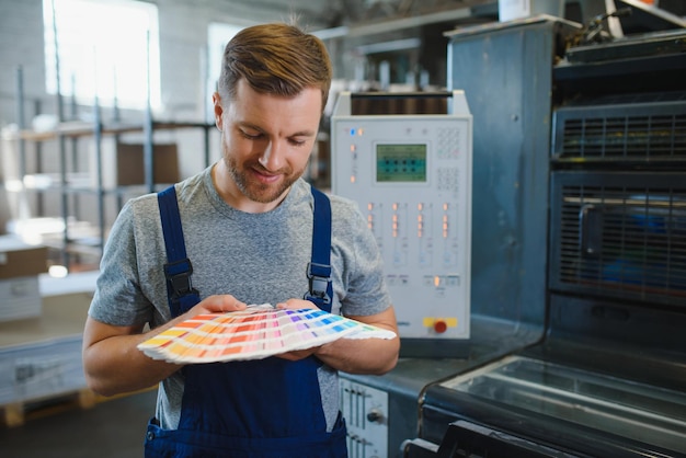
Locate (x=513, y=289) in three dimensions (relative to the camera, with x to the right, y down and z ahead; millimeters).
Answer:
(512, 183, 1830)

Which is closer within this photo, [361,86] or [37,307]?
[37,307]

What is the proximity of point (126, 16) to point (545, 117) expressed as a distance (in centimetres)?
778

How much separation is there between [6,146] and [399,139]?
22.8ft

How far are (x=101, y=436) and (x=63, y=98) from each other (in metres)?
6.15

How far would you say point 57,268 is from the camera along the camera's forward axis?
647 centimetres

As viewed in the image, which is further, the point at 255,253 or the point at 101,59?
the point at 101,59

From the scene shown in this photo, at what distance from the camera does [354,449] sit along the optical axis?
1543mm

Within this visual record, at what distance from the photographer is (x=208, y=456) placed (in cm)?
106

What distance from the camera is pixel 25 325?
9.52 ft

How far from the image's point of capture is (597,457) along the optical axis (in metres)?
1.08

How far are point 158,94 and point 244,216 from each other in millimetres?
8326

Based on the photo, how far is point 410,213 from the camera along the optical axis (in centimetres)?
161

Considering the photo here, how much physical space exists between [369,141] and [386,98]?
0.15 meters

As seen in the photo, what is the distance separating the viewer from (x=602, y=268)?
1.59m

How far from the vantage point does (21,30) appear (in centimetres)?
751

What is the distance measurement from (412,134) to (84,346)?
940mm

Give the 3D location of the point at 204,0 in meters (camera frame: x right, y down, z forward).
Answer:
(-2.08, -3.43, 9.14)

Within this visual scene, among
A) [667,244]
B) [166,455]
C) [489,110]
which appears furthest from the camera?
[489,110]

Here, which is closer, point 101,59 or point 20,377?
point 20,377

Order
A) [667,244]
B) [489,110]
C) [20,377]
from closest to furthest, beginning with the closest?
1. [667,244]
2. [489,110]
3. [20,377]

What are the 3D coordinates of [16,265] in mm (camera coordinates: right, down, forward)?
(-1544, 174, 2883)

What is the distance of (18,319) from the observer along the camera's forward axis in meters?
2.96
